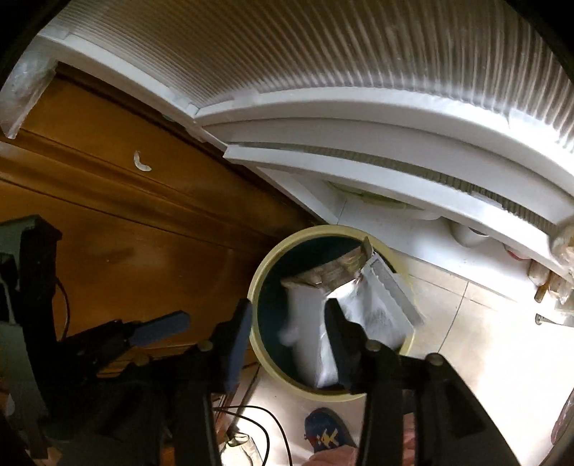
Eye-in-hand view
Of point x=373, y=233 and point x=373, y=88, the shallower in depth is point x=373, y=88.
Looking at point x=186, y=231 and point x=98, y=258, the camera sits closer to point x=98, y=258.
The straight-line distance between point x=186, y=231 and point x=373, y=233 is 12.0 inches.
The segment joining point x=322, y=82 and point x=148, y=199 has a length of 7.6 inches.
Of the pair point x=322, y=82 and point x=148, y=199, the one farther out is point x=148, y=199.
